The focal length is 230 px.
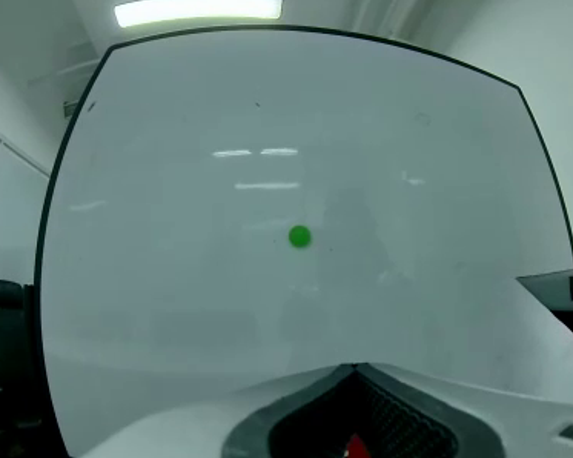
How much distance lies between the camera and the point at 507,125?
1.359ft

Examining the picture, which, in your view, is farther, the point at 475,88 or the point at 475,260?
the point at 475,88

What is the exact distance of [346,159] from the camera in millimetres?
379

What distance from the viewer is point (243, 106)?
0.413 meters

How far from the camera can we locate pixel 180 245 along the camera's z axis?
347 mm

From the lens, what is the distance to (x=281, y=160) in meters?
0.380

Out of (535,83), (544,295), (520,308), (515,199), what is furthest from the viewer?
(535,83)

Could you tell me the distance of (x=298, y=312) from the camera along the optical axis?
0.312 meters

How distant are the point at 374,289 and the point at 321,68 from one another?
0.453 metres

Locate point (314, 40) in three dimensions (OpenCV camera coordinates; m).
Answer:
(0.040, -0.441, 0.471)

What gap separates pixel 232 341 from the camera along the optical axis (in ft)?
1.000

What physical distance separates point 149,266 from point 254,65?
421 mm

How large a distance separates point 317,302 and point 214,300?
14.5cm

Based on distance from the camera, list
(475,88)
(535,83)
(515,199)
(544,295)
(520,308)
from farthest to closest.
(535,83) > (475,88) > (515,199) > (520,308) > (544,295)

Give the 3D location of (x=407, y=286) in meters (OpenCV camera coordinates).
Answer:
(0.184, 0.089, 0.315)

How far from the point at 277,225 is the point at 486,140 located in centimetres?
50.9

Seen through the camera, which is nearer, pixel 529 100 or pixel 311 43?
pixel 311 43

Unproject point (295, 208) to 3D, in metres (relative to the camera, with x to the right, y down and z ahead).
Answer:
(0.013, -0.032, 0.357)

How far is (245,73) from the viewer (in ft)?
1.438

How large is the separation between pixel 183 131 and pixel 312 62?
295 millimetres

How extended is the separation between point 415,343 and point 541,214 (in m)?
0.466

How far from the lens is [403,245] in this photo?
13.19 inches

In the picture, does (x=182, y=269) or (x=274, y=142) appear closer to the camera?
(x=182, y=269)
